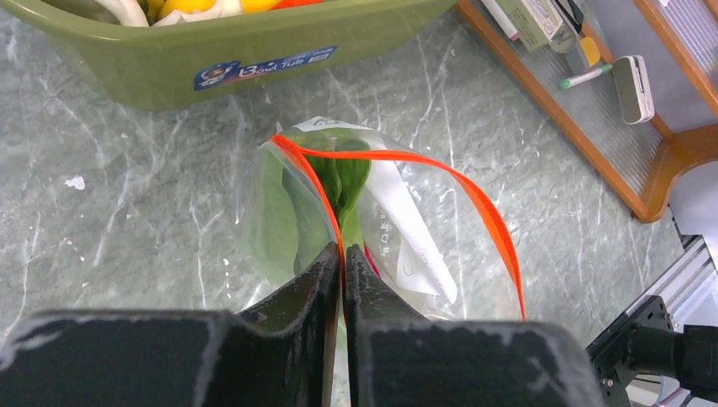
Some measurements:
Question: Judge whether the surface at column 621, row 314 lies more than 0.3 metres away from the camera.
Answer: Yes.

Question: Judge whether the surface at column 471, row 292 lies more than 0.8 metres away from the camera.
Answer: No.

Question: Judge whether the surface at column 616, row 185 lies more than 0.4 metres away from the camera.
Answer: Yes.

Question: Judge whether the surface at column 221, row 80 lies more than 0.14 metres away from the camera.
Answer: Yes.

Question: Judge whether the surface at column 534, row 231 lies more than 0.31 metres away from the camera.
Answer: Yes.

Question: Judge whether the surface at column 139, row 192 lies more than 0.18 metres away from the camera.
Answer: Yes.

